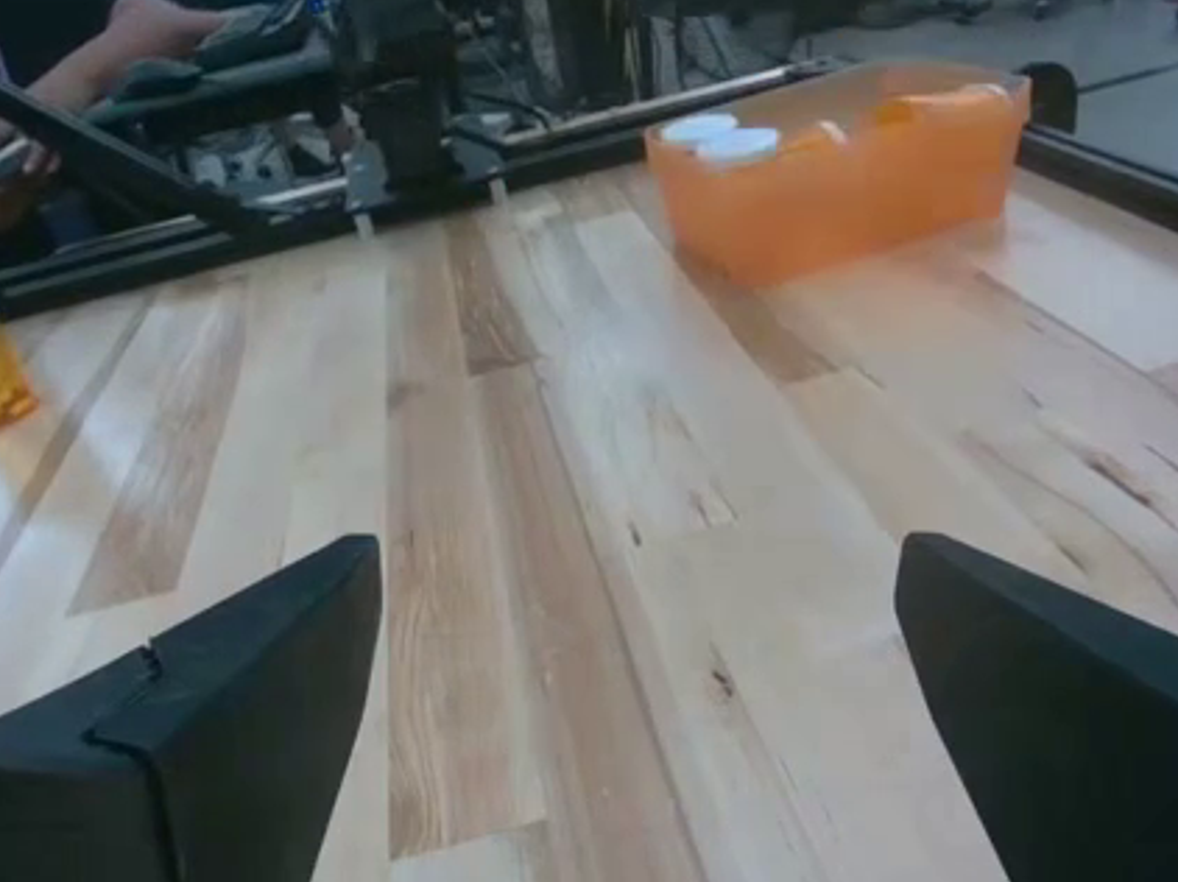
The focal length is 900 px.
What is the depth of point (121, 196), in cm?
72.0
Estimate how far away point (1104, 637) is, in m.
0.074
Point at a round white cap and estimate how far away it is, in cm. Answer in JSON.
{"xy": [693, 129], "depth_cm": 53.0}
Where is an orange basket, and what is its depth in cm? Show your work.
Position in the image: (852, 160)
Edges: (671, 218), (1029, 108)
Apparent size = √((1029 − 671)² + (218 − 108)²) = 375 px
True size ≈ 20.2 cm
Distance from the camera = focal length × true size / apparent size = 900 × 20.2 / 375 = 48.5 cm
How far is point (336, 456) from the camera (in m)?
0.428
